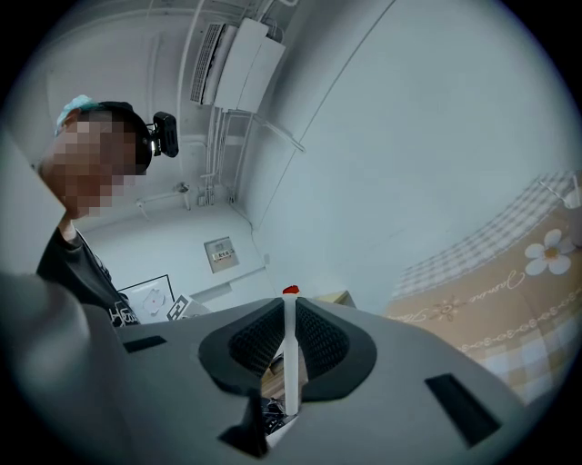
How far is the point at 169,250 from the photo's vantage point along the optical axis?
178.3 cm

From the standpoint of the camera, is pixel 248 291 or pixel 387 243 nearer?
pixel 387 243

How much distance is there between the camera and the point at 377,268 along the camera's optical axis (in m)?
0.941

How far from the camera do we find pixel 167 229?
1908 millimetres

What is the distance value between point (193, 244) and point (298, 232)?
178.4 cm

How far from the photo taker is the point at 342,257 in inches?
46.72

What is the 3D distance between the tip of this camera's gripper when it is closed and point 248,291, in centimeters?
227.2

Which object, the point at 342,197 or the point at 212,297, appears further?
the point at 212,297

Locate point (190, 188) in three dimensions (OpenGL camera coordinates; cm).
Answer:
(-174.3, 73.4, -201.8)

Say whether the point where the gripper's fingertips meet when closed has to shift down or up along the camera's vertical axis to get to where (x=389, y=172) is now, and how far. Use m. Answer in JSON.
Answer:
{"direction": "up", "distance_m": 0.431}

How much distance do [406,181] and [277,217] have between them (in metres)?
1.461

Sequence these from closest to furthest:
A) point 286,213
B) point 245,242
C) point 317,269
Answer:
point 317,269 < point 286,213 < point 245,242

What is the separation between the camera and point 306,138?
3.805 feet

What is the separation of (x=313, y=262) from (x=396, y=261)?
2.777 feet

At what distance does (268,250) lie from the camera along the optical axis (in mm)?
2248

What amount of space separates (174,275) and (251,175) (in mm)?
1994

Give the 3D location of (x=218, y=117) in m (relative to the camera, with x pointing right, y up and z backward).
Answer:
(-0.925, 1.445, -1.339)

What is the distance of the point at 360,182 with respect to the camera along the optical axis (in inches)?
35.87

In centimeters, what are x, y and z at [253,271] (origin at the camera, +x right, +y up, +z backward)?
(-64.6, -68.5, -224.0)

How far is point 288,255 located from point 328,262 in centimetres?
65.1

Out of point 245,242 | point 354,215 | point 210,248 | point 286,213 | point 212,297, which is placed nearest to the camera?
point 354,215

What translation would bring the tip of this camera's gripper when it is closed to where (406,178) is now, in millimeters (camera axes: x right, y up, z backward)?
(705, 373, -560)

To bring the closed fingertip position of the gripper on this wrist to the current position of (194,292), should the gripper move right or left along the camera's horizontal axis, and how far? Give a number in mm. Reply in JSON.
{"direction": "left", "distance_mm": 1419}

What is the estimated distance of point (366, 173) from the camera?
0.856 m

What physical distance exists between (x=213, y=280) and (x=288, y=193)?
67.14 inches

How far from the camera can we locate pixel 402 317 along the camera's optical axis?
0.358m

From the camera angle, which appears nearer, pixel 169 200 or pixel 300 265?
pixel 300 265
